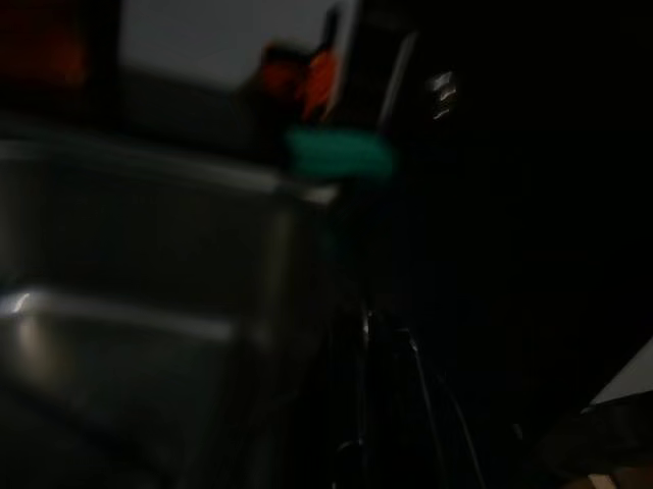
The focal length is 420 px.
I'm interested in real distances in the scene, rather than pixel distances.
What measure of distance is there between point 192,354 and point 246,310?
7.6 centimetres

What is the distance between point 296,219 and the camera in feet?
1.44

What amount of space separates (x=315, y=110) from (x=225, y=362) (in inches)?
13.36

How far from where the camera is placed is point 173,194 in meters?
0.43

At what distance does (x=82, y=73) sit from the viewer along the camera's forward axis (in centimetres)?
47.6

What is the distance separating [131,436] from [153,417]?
0.99 inches

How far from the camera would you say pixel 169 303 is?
1.602 feet

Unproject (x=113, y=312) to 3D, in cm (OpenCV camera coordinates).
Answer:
(-25.6, 7.7, 47.7)

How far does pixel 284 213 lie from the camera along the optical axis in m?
0.44

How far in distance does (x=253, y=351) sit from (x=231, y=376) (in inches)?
1.37

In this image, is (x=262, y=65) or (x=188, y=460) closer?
(x=188, y=460)

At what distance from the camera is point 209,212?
1.453 ft

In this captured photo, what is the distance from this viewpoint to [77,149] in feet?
1.33

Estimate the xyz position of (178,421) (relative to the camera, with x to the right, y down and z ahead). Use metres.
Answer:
(-0.154, 0.175, 0.407)

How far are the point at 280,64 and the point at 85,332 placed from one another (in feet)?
1.34

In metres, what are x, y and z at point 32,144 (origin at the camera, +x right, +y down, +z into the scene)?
(-0.293, -0.099, 0.396)

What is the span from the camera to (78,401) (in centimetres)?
40.6

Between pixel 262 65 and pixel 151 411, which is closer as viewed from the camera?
pixel 151 411

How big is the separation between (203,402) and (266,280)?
0.14 metres

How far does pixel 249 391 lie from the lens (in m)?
0.42
